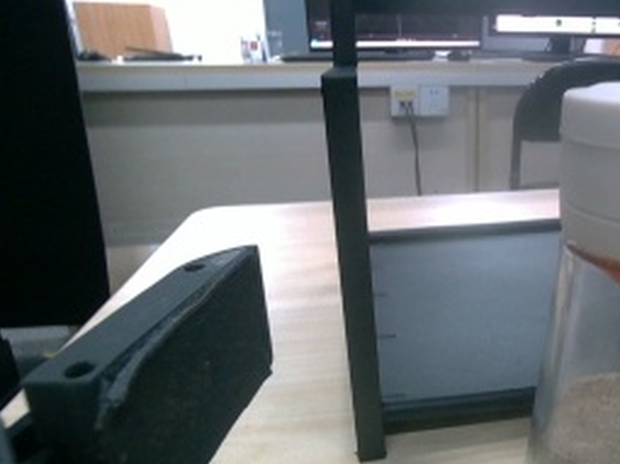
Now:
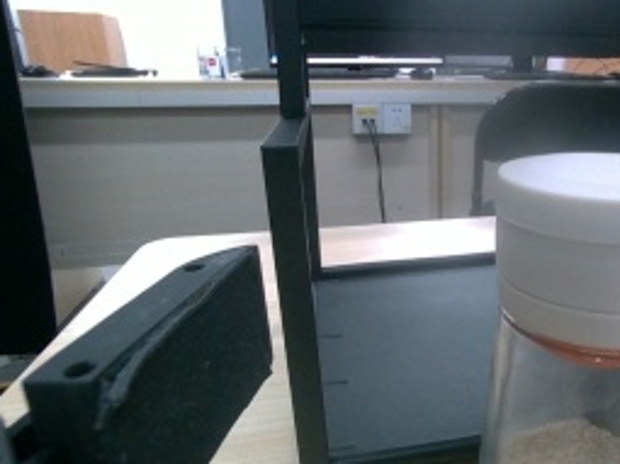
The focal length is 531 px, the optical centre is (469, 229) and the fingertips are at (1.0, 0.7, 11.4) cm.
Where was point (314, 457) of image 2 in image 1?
[368, 403]
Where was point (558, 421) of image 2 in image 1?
[613, 372]
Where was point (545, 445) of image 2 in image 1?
[601, 393]
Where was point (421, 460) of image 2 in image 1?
[472, 409]
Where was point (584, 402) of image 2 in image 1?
out of view
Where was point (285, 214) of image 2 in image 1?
[344, 158]
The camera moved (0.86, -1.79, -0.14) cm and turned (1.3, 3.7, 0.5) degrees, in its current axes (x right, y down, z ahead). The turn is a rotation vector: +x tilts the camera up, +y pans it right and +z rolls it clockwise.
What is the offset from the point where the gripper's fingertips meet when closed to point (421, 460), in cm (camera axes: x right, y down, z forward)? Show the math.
Same point in image 1: (472, 409)
Lens distortion: small
With the camera's turn undone = (472, 409) rotated by (-1.3, -3.7, -0.5) degrees = (439, 423)
Disparity in y = 423 - 460 = -37 px
Pixels from centre = 423 - 229 = 194 px
Depth = (focal length · move down - pixels from centre · move ahead) / disparity = (531 · (-1.79) - 194 · (-0.14)) / (-37) = (-950.49 - (-27.16)) / (-37) = -923.33 / (-37) = 25.0 cm
Right of the camera = (x - centre x) · depth / focal length = (421 - 469) · 25.0 / 531 = -2.3 cm
Down from the camera = (y - centre y) · depth / focal length = (460 - 229) · 25.0 / 531 = 10.9 cm
Offset = (right, down, depth) - fingertips = (-2.3, 10.9, 25.0) - (1.0, 0.7, 11.4) = (-3.3, 10.2, 13.6) cm
Between the fingers? no
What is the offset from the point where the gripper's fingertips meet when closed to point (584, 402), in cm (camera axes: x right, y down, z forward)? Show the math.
Same point in image 1: out of view, so can't triangulate
Estimated depth ≈ 13.4 cm
Right of the camera = (x - centre x) · depth / focal length = (584 - 469) · 13.4 / 531 = 2.9 cm
Down from the camera = (y - centre y) · depth / focal length = (402 - 229) · 13.4 / 531 = 4.4 cm
Offset = (right, down, depth) - fingertips = (2.9, 4.4, 13.4) - (1.0, 0.7, 11.4) = (1.9, 3.7, 2.0) cm
Between the fingers? no
